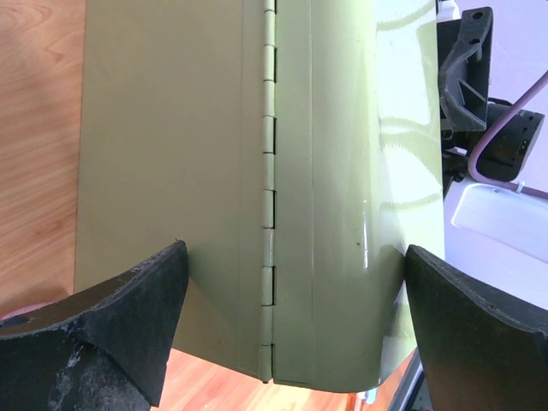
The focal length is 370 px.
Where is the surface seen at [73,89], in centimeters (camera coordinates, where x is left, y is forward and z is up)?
(12.9, 24.7, 7.5)

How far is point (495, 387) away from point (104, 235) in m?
0.183

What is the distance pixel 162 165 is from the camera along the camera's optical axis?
0.543ft

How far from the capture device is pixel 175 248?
13.5 centimetres

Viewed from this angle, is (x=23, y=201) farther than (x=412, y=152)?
Yes

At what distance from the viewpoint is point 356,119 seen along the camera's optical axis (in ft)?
0.393

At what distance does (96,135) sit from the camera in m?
0.207

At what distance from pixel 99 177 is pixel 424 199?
166 mm

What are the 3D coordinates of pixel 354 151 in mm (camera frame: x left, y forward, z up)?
(-26, 119, 18)

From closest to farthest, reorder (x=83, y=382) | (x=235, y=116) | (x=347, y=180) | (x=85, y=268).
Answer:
1. (x=83, y=382)
2. (x=347, y=180)
3. (x=235, y=116)
4. (x=85, y=268)

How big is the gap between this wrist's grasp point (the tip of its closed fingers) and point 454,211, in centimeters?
30.6

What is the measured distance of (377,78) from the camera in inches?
4.92

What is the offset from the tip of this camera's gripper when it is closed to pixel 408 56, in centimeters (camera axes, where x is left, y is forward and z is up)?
(-5.0, 0.9, 8.4)

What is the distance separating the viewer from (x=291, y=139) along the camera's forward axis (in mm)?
126

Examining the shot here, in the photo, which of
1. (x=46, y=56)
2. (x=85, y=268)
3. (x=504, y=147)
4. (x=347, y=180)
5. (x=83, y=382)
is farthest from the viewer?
(x=504, y=147)

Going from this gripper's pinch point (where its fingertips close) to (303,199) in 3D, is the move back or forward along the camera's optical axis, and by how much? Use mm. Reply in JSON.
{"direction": "back", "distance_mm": 26}

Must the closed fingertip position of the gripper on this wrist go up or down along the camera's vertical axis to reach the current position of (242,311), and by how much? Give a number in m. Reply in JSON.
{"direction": "down", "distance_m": 0.019}

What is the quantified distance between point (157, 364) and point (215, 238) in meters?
0.048

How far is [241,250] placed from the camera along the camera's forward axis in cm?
13.5

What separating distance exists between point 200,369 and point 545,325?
0.926 ft

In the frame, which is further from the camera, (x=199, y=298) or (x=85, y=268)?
(x=85, y=268)

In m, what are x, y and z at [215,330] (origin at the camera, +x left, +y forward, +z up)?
(0.022, 0.141, -0.047)

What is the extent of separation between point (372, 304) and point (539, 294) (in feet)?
2.388

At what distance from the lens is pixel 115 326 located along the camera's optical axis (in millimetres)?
89

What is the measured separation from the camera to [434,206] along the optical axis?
0.183m

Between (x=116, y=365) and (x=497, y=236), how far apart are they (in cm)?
38.8

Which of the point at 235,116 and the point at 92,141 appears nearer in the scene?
the point at 235,116
